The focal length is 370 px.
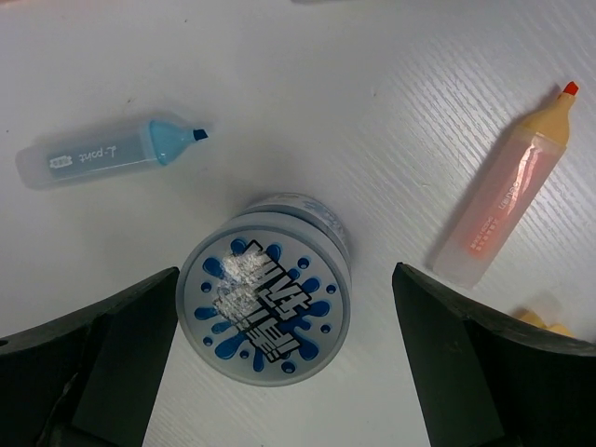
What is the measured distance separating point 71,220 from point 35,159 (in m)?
0.036

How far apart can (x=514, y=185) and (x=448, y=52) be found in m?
0.067

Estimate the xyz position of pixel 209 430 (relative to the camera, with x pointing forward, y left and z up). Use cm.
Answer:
(22.6, 5.6, -12.7)

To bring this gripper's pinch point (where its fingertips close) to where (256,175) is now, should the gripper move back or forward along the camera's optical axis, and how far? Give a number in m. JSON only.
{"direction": "forward", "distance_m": 0.038}

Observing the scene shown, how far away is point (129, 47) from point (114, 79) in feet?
0.058

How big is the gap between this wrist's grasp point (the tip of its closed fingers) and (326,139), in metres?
0.071

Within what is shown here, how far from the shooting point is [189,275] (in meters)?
0.130

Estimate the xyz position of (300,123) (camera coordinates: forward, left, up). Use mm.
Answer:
(179, 0, 50)

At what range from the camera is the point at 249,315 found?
13.1cm

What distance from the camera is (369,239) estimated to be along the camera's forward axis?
0.188 meters

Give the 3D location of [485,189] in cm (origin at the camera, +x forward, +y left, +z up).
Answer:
(17.0, -8.6, 1.7)

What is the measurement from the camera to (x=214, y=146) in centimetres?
18.6

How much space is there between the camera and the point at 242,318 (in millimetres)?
132

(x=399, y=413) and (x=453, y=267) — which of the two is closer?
(x=453, y=267)

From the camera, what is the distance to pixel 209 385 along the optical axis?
0.218 metres

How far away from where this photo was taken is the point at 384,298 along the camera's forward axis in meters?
0.194

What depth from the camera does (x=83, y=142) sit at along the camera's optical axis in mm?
186

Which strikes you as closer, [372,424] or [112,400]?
[112,400]

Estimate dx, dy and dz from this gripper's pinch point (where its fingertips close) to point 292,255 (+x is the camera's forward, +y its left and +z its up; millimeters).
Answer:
(-25, -3, 9)

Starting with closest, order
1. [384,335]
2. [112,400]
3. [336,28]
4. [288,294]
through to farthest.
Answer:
[112,400] < [288,294] < [336,28] < [384,335]

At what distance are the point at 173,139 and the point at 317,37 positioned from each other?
83 mm

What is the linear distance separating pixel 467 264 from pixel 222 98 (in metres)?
0.144

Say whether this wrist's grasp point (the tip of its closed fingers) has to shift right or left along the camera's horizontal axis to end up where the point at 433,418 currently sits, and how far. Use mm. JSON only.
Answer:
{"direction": "right", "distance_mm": 44}

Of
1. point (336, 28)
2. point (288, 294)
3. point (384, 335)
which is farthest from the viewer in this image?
point (384, 335)

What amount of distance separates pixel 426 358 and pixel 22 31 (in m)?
0.237

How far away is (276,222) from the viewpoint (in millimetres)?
128

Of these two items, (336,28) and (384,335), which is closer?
(336,28)
